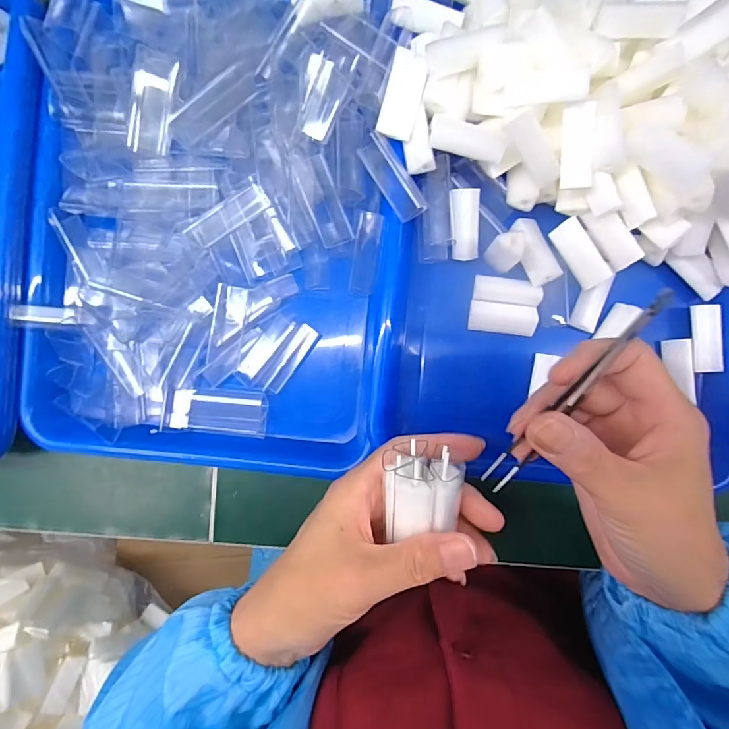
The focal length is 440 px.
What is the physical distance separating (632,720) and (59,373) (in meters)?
0.398

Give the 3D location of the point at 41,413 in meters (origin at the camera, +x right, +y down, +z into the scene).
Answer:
(-0.221, 0.034, 0.325)

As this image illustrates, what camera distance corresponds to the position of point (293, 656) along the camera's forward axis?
0.778 ft

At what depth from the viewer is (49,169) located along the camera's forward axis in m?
0.322

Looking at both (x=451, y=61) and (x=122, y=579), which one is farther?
(x=122, y=579)

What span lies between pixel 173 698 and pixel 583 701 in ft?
0.651

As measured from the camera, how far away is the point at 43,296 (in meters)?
0.327

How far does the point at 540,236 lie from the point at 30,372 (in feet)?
1.172

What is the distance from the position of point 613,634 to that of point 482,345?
19.1 cm

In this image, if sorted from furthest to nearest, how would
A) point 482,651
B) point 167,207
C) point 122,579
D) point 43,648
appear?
point 122,579
point 43,648
point 167,207
point 482,651

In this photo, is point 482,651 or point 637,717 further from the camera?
point 482,651

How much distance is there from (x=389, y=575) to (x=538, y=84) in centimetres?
27.3

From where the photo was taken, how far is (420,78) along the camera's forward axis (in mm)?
257

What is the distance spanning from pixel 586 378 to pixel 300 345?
0.652 ft

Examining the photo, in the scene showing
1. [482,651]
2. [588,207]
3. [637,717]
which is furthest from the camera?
[588,207]

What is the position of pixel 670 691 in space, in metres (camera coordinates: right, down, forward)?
(0.143, 0.152, 0.194)

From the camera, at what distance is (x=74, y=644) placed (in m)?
0.450

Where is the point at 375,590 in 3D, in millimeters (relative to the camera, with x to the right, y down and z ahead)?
(6, 108, 211)

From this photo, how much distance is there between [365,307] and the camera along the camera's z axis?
0.317 metres

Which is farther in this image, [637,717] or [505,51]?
[505,51]

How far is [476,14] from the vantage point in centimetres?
27.3

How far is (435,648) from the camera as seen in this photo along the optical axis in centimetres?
23.2

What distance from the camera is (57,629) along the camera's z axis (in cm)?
42.8
